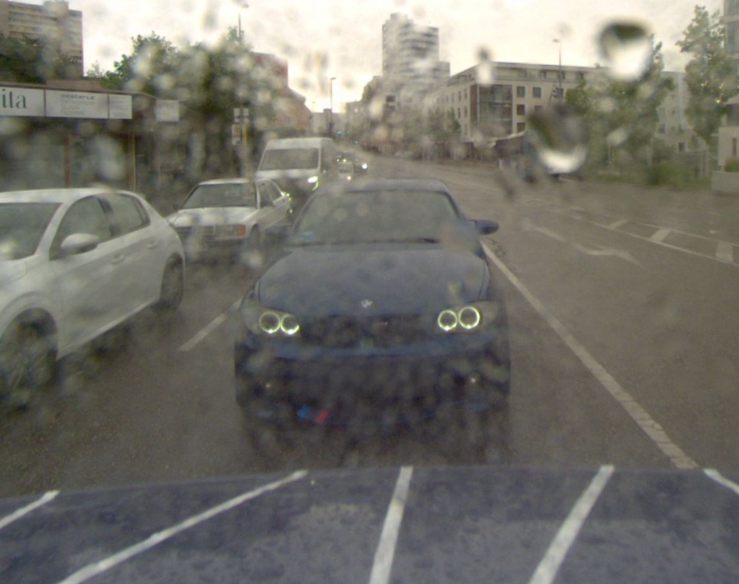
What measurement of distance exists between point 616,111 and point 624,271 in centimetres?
2725

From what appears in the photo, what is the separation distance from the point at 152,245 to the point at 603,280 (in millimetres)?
5690

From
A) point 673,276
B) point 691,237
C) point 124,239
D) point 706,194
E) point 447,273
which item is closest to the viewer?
point 447,273

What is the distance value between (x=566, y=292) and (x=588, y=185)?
77.7 ft

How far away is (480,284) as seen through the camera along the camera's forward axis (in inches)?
165

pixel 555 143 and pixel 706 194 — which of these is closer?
pixel 706 194

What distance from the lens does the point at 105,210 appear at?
579cm

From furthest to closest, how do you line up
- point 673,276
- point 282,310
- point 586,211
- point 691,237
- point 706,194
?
1. point 706,194
2. point 586,211
3. point 691,237
4. point 673,276
5. point 282,310

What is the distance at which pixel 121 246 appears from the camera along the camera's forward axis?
582 centimetres

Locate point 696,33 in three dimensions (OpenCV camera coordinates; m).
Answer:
(13.11, -10.13, 21.33)

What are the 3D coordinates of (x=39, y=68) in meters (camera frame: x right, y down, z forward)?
(-32.38, -22.04, 57.43)

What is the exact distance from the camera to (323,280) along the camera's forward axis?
4.17m

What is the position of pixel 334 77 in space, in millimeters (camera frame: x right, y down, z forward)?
(-3694, -23300, 61917)

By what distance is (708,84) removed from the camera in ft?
70.4

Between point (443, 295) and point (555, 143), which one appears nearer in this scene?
point (443, 295)

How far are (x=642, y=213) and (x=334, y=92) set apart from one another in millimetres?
51706

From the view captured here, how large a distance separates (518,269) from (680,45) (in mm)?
18980

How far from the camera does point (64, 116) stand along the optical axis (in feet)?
59.9

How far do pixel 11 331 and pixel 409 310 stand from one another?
2647 mm

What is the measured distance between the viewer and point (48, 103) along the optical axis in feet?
58.7

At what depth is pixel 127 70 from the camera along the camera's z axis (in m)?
42.5

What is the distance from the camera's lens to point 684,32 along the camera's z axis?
72.5 feet

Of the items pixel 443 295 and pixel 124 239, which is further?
pixel 124 239
